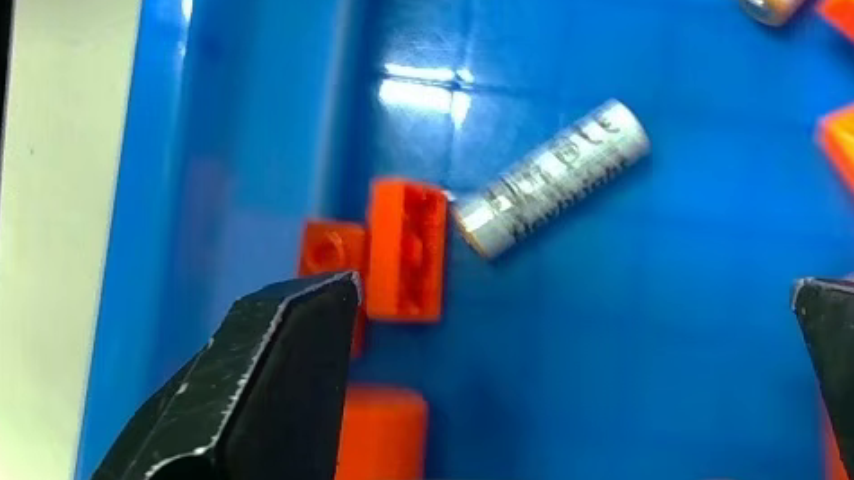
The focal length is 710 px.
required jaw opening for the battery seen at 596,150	1.4 cm
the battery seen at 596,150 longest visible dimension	4.2 cm
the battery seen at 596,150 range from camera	14.5 cm
